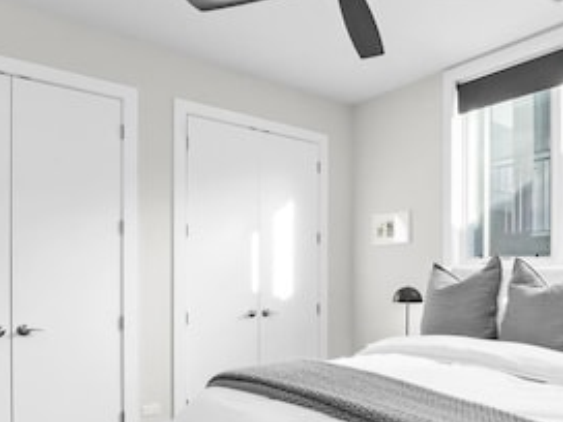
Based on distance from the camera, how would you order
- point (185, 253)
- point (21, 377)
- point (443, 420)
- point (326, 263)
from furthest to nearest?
point (326, 263) → point (185, 253) → point (21, 377) → point (443, 420)

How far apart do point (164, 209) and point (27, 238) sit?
81 centimetres

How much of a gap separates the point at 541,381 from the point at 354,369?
747mm

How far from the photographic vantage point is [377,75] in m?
4.06

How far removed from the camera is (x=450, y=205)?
3.69m

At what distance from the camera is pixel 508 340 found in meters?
2.44

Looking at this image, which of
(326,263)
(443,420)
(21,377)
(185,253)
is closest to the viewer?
(443,420)

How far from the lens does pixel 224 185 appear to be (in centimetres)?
399

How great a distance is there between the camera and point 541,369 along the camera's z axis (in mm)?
1859

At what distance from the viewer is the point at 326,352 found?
441cm

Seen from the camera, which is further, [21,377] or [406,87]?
[406,87]

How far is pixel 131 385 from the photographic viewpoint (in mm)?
3473

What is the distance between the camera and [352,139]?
15.6 feet

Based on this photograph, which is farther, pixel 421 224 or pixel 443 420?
pixel 421 224

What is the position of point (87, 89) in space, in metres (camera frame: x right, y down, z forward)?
(-1.10, -0.70, 3.54)

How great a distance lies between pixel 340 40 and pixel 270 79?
2.95 ft

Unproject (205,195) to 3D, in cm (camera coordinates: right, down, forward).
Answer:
(-48, -8, 391)

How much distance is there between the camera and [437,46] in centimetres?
349

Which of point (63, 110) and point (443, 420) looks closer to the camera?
point (443, 420)

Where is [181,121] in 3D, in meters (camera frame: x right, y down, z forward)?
(-0.62, -0.58, 3.85)

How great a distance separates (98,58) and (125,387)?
205cm

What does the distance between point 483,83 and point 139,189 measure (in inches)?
96.0

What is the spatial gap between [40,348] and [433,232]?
266 centimetres
